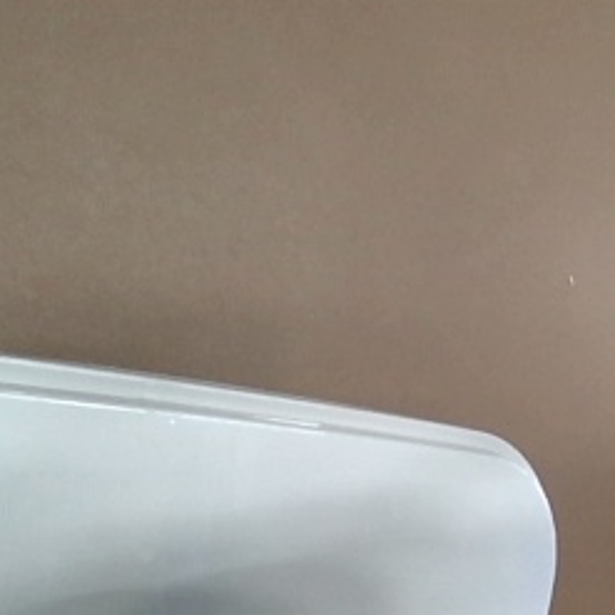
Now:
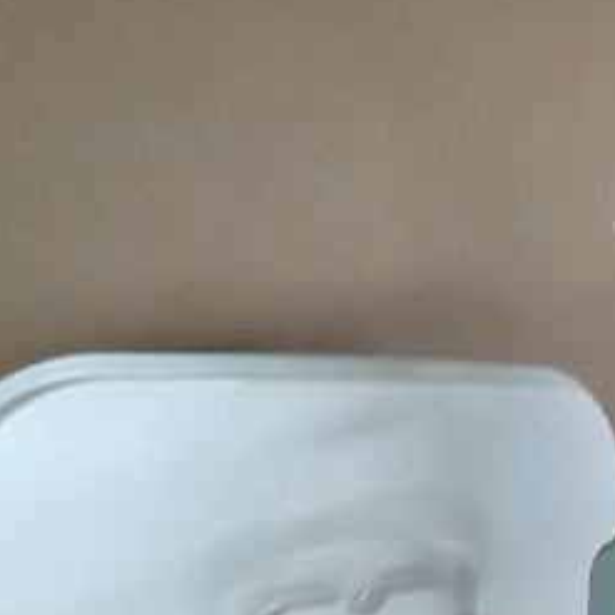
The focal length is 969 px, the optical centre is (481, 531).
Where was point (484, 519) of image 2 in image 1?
[390, 605]
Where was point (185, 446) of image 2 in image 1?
[10, 480]
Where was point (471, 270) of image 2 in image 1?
[410, 303]
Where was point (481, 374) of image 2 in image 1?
[411, 432]
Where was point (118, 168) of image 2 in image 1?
out of view
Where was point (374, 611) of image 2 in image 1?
out of view
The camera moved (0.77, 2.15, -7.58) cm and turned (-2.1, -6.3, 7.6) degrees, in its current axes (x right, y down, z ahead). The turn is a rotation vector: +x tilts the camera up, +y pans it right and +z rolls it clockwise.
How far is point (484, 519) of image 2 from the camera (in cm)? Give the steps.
Same point in image 1: (390, 605)
Lens distortion: small
Without the rotation = (390, 605) rotated by (2.1, 6.3, -7.6) degrees = (505, 573)
Shift in y = 573 - 519 = 54 px
Pixels from centre = 573 - 531 = 42 px
Depth = (focal length * move down - pixels from centre * move ahead) / shift = (969 * 2.15 - 42 * (-7.58)) / 54 = (2083.35 - (-318.36)) / 54 = 2401.71 / 54 = 44.5 cm
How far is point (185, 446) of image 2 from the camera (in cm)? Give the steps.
Same point in image 1: (10, 480)
Lens distortion: small
Without the rotation = (10, 480) rotated by (2.1, 6.3, -7.6) degrees = (130, 501)
Shift in x = 130 - 185 = -55 px
Pixels from centre = 130 - 481 = -351 px
Depth = (focal length * move right - pixels from centre * move ahead) / shift = (969 * 0.77 - (-351) * (-7.58)) / (-55) = (746.13 - 2660.58) / (-55) = -1914.45 / (-55) = 34.8 cm
